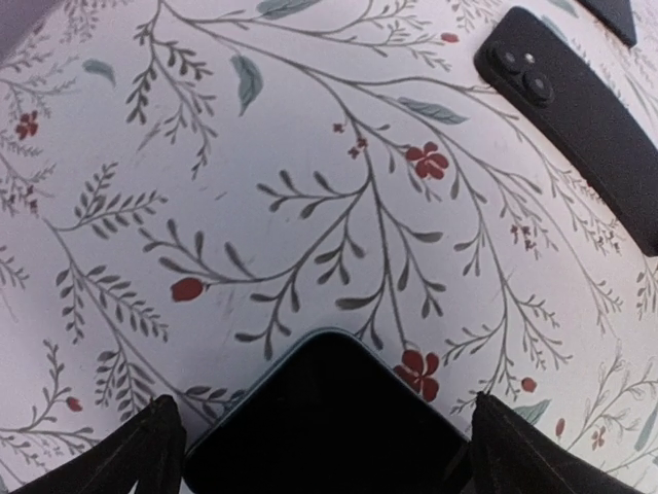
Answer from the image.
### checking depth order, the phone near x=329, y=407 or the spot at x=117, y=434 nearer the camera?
The spot at x=117, y=434

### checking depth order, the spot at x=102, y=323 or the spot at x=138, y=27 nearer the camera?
The spot at x=102, y=323

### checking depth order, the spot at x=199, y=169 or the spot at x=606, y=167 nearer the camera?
The spot at x=199, y=169

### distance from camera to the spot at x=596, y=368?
0.118 m

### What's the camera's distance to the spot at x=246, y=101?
0.117 m

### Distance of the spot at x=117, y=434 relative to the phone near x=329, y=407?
0.061 m

